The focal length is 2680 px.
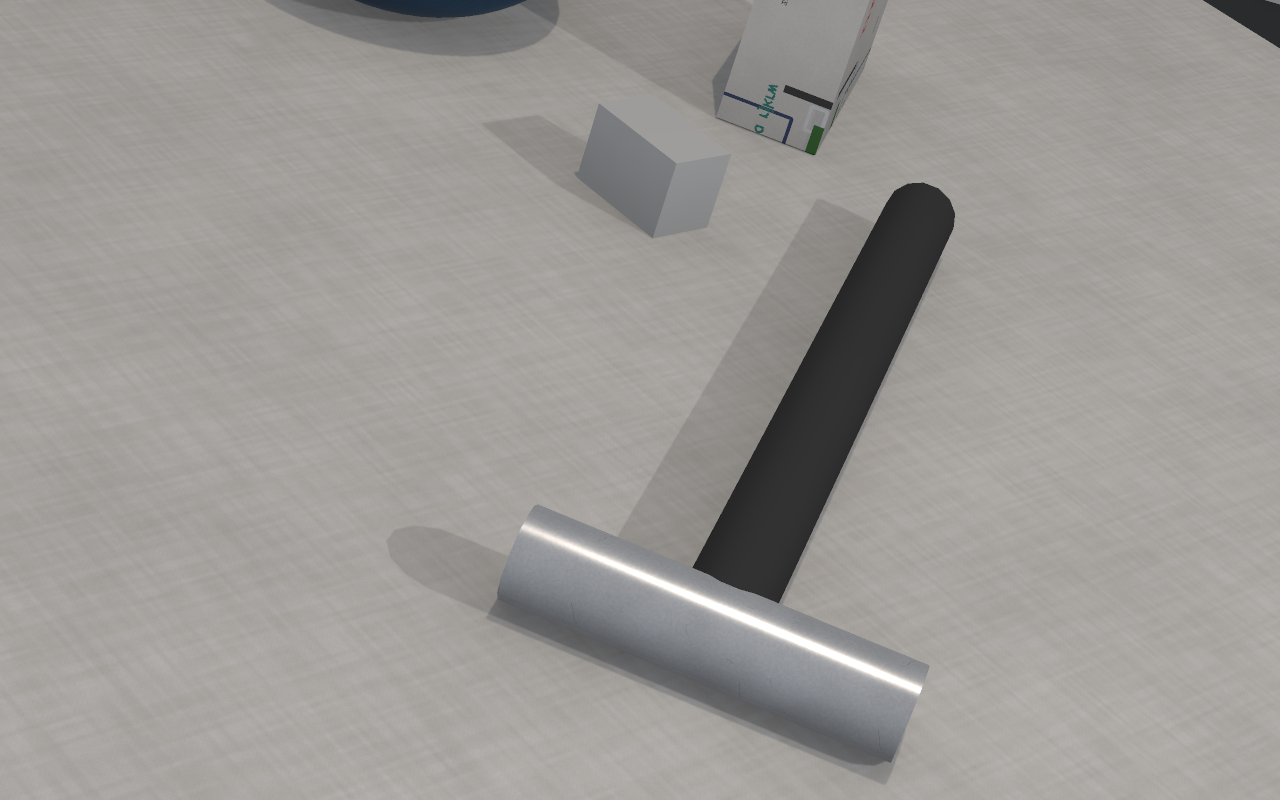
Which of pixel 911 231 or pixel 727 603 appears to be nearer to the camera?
pixel 727 603

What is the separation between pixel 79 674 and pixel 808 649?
181mm

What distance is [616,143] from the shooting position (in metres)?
0.899

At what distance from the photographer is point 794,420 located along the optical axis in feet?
2.536

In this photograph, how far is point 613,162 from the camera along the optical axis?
901mm

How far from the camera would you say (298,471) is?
727 mm

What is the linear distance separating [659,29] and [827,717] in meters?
0.424

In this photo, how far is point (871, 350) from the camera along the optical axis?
0.821 metres

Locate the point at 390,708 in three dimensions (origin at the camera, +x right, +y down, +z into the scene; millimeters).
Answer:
(-61, 75, 655)

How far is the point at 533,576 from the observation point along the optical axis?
68.7cm

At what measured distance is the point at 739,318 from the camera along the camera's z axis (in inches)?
34.06

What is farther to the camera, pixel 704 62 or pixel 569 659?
pixel 704 62

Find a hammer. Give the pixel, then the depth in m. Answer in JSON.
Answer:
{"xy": [764, 528], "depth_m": 0.720}

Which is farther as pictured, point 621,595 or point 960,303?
point 960,303

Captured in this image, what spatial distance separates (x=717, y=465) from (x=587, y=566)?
11.1cm

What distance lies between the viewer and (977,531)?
797 mm

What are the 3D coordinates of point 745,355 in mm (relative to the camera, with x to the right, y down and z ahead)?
(33, -14, 846)

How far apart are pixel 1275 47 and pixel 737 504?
575 mm
